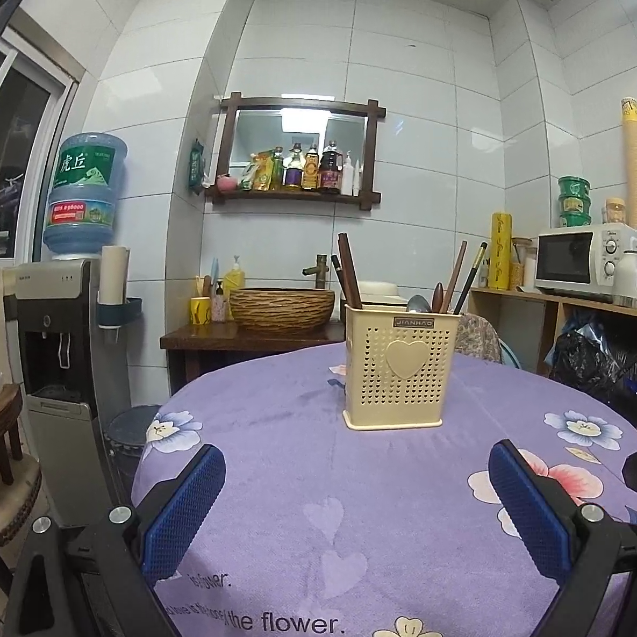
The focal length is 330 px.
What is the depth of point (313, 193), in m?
1.253
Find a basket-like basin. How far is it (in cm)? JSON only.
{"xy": [280, 309], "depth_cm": 100.4}
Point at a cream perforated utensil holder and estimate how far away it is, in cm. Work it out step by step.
Pixel: (399, 366)
Edge pixels: (346, 367), (448, 375)
Span in the image = √((448 − 346)² + (375 − 367)²) = 102 px
Actual span ≈ 13.4 cm
Depth = focal length × actual span ÷ span in the image = 330 × 13.4 ÷ 102 = 43.4 cm
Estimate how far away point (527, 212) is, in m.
1.323
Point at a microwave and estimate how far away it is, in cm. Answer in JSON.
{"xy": [581, 262], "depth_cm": 93.2}
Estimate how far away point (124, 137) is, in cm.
77.0
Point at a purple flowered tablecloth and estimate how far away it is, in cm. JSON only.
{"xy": [356, 500], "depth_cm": 27.3}
